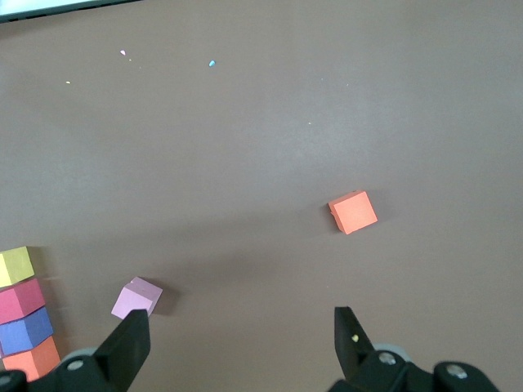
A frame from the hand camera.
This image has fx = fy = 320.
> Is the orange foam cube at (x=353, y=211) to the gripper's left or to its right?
The answer is right.
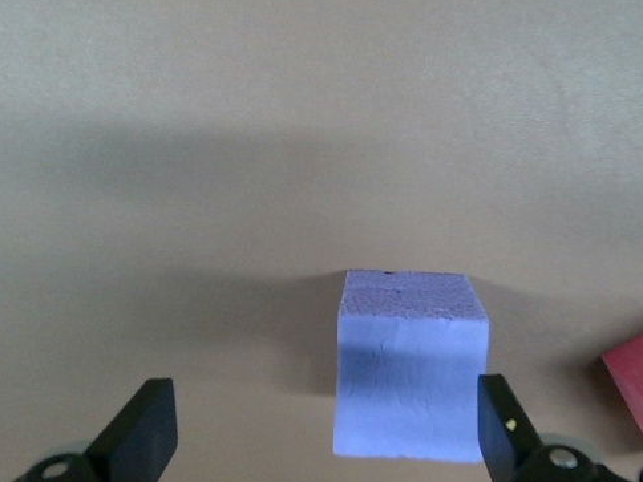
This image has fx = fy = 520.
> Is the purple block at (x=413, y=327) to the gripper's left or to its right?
The answer is right.
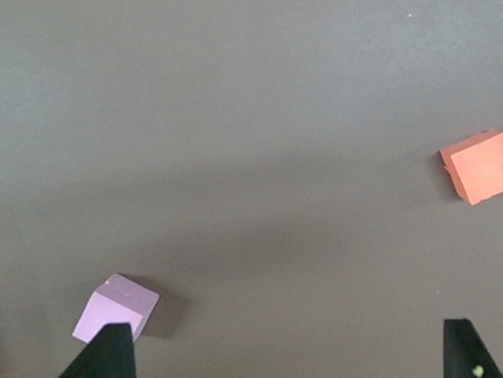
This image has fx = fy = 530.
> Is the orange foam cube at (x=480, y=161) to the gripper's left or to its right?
The answer is right.
